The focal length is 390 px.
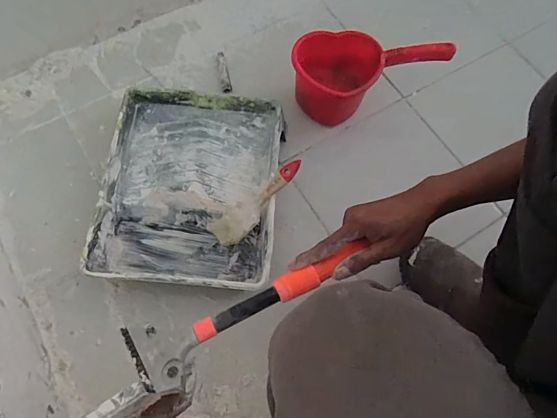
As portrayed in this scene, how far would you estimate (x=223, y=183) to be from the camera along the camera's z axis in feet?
2.24

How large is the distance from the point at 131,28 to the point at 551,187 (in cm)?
83.2

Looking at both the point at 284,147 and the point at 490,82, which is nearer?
the point at 284,147

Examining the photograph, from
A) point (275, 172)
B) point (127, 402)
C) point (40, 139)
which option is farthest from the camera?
point (40, 139)

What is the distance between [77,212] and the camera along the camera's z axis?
2.230 feet

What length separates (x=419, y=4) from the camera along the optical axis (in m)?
1.02

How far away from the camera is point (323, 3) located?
916mm

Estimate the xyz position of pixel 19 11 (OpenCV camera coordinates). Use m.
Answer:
(-0.465, -0.353, 0.700)

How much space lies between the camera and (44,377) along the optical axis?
1.848ft

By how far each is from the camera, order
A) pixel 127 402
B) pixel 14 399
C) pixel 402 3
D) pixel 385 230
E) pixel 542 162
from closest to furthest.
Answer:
1. pixel 542 162
2. pixel 127 402
3. pixel 385 230
4. pixel 14 399
5. pixel 402 3

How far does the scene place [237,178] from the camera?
0.68 metres

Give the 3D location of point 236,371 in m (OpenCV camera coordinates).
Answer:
(-0.064, 0.249, 0.601)

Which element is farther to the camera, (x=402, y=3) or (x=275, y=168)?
(x=402, y=3)

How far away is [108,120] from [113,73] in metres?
0.12

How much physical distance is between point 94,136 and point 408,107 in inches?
24.68

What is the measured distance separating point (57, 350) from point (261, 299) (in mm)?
376

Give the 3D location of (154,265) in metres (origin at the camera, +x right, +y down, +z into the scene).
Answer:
(-0.208, 0.095, 0.657)

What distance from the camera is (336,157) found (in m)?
0.78

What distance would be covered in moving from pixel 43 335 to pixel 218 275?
28.0 centimetres

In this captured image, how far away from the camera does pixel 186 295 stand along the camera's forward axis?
0.65m

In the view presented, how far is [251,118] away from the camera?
0.72 meters

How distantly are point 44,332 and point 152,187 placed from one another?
0.28m

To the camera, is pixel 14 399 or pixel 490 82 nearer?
pixel 14 399
